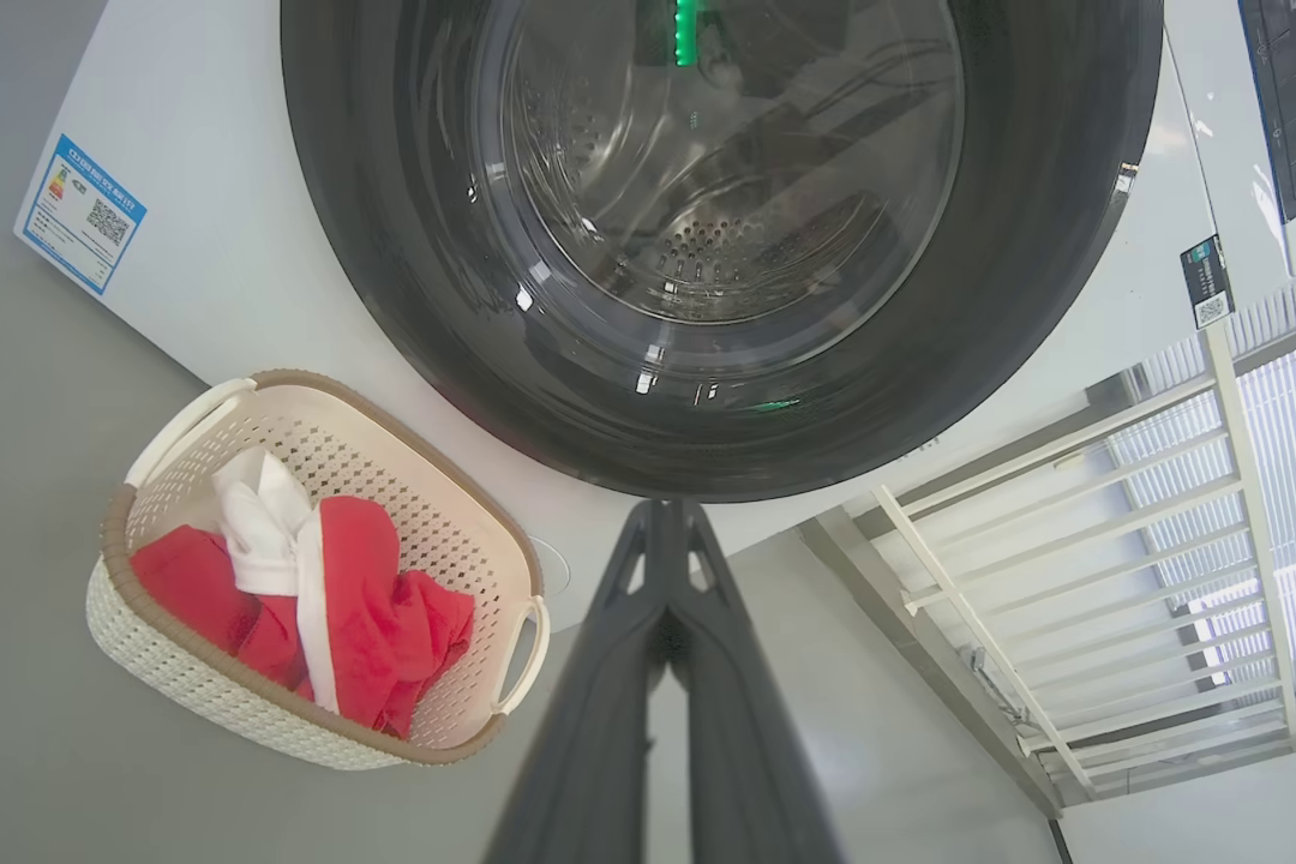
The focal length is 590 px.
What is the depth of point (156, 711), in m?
0.381
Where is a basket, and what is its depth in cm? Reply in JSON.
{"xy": [347, 448], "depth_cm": 49.7}
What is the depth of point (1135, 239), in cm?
36.5
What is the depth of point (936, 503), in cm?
153.9
